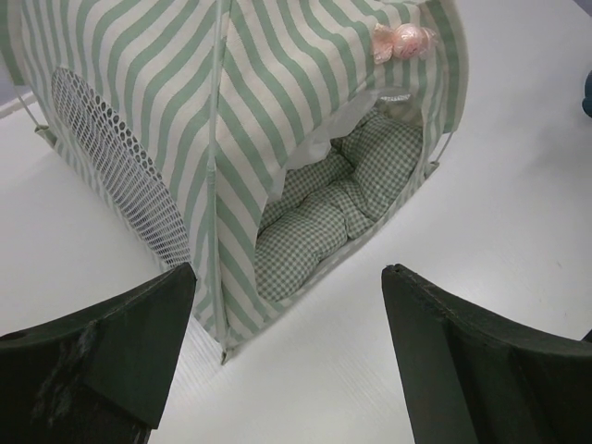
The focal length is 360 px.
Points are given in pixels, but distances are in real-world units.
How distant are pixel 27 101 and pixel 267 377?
494 mm

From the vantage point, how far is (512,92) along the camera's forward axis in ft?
1.886

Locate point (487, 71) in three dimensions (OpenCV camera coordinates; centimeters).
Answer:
(30.8, -25.1, 58.2)

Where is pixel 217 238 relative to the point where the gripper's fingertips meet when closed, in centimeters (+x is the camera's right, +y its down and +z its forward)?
(-4.5, -1.1, 8.3)

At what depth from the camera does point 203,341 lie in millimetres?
432

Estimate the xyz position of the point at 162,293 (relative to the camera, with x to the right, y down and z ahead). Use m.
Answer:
(-0.047, 0.023, 0.124)

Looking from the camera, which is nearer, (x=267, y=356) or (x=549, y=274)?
(x=267, y=356)

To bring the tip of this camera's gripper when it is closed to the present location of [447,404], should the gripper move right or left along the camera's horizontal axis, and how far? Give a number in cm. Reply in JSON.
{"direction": "right", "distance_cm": 4.1}

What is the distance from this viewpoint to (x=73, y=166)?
0.442m

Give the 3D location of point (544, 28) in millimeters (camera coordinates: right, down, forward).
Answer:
(424, -342, 618)

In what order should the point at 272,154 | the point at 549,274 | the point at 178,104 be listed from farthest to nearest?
1. the point at 549,274
2. the point at 272,154
3. the point at 178,104

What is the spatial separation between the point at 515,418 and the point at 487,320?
0.089 ft

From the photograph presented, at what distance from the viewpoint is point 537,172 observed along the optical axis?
53.9 cm

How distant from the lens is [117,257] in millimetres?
450

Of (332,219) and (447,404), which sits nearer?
(447,404)

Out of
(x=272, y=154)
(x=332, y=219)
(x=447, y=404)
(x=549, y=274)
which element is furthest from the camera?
(x=549, y=274)

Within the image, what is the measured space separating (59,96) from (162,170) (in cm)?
14.9

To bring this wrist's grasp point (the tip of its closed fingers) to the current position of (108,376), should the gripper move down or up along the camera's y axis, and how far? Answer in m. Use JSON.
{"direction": "down", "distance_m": 0.019}

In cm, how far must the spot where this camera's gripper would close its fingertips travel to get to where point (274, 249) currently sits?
23.3

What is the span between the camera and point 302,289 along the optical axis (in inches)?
15.18

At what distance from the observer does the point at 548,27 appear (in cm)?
61.9

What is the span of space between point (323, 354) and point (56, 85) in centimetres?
38.5

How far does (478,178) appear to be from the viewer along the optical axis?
1.729ft

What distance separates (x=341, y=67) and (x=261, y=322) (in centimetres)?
23.2

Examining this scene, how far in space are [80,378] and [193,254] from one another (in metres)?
0.214

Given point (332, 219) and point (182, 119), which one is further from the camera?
point (332, 219)

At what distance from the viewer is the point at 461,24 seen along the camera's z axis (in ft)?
0.832
